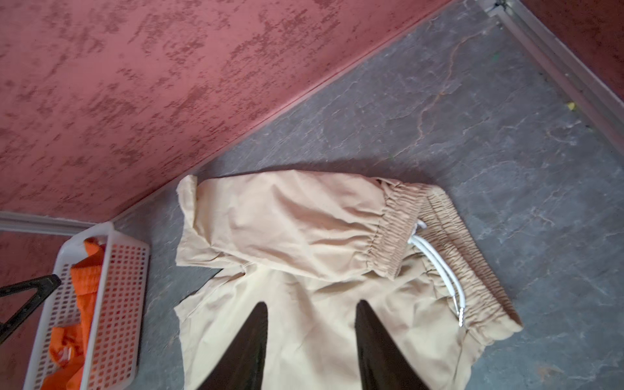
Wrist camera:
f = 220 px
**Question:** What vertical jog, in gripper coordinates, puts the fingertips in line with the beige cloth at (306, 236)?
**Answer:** 4.7 inches down

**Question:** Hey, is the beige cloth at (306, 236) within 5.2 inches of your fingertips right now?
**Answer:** nope

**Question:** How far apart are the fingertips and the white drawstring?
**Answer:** 8.3 inches

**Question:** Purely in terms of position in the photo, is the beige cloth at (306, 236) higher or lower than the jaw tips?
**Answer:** higher

